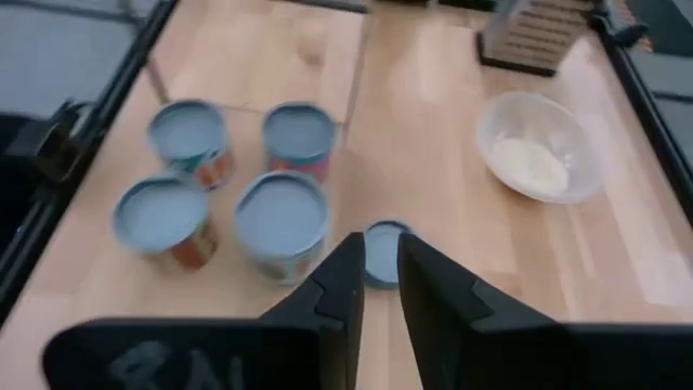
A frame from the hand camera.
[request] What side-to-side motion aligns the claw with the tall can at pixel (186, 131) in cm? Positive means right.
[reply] -14.7
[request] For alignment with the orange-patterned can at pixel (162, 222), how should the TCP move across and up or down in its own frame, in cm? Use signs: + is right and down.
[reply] (-14.1, 5.1)
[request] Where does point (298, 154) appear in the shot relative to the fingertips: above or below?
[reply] Above
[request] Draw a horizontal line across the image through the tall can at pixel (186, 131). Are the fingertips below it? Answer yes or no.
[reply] Yes
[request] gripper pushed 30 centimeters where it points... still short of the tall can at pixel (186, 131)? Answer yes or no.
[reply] No
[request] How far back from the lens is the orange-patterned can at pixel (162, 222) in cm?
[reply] 24.7
